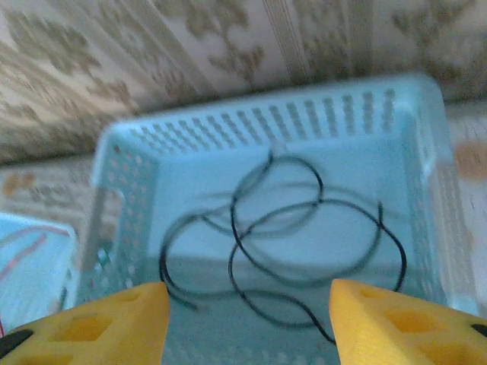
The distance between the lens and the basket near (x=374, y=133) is 26.7 centimetres.
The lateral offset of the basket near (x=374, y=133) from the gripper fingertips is 11.7 centimetres to the right.
